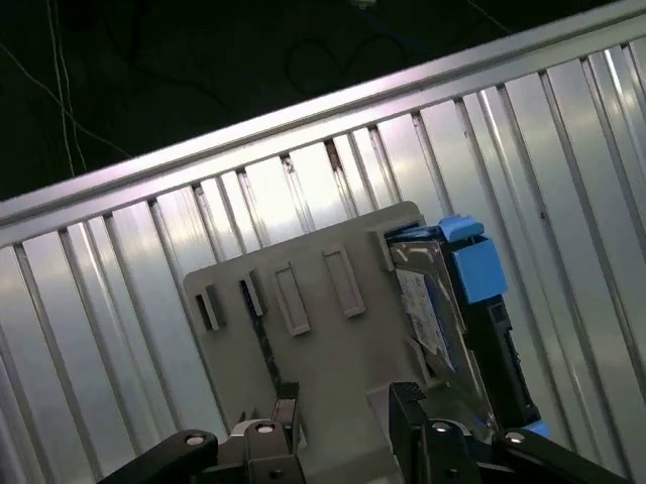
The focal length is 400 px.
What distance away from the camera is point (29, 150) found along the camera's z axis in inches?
44.79

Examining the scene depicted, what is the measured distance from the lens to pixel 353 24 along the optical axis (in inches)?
44.99

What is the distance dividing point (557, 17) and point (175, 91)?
3.750 ft

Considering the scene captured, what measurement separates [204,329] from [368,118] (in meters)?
0.219

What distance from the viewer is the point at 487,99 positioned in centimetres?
34.3

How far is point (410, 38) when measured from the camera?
1.151 meters

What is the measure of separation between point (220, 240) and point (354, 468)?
0.221 meters

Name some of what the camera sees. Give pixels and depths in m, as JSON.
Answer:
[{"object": "disk", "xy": [439, 304], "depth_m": 0.215}, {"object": "tray", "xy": [323, 353], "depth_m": 0.331}]

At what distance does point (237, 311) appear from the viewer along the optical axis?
329mm

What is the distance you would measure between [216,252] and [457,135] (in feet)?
0.753

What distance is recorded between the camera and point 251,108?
1.142 metres

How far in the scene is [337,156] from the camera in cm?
34.2

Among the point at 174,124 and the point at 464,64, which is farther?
the point at 174,124

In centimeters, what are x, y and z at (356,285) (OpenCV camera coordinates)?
(2.9, 3.2, 32.2)

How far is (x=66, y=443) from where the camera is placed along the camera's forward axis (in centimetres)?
33.3

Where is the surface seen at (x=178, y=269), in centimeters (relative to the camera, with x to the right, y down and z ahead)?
(-12.1, 2.0, 33.9)

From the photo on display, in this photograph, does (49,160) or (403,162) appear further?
(49,160)
